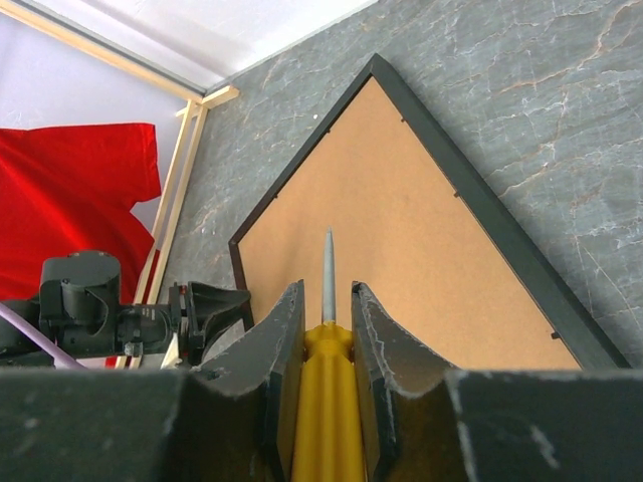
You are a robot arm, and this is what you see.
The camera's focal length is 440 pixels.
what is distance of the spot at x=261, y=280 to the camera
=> 23 in
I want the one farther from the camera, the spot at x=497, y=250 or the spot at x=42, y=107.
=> the spot at x=42, y=107
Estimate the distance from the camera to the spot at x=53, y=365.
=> 17 in
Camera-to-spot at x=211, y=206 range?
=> 32 in
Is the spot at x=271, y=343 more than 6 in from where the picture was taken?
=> no
